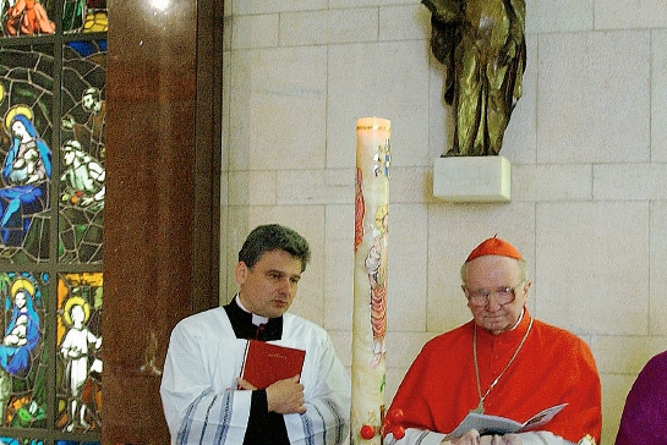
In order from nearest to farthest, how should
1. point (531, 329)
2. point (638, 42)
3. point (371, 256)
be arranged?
point (371, 256) < point (531, 329) < point (638, 42)

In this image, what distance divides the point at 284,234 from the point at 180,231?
1776 mm

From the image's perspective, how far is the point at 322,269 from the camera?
20.4ft

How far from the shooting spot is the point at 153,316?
6.11 meters

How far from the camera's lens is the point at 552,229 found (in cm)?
583

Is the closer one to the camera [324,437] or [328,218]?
[324,437]

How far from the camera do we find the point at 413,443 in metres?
4.63

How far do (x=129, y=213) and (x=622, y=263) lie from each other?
2845 millimetres

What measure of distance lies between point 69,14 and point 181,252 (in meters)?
1.77

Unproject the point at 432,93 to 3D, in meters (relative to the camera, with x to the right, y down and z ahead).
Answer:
(0.58, -0.75, 6.15)

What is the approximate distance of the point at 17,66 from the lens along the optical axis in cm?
689

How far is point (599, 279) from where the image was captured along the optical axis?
5.71m

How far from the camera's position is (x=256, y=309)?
4.72 metres

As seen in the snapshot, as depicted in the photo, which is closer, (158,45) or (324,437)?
(324,437)

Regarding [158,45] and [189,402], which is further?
[158,45]

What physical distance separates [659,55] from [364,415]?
2894mm

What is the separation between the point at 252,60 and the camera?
659cm

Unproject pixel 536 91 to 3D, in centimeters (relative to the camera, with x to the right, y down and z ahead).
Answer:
(116, -75, 596)

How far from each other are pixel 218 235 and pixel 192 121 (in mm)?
706

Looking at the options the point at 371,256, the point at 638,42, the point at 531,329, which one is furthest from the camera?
the point at 638,42

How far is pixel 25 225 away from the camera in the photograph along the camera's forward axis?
6756 millimetres

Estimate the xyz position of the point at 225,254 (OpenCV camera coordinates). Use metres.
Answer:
(-0.65, 0.20, 6.46)

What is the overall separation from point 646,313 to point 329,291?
6.04 feet
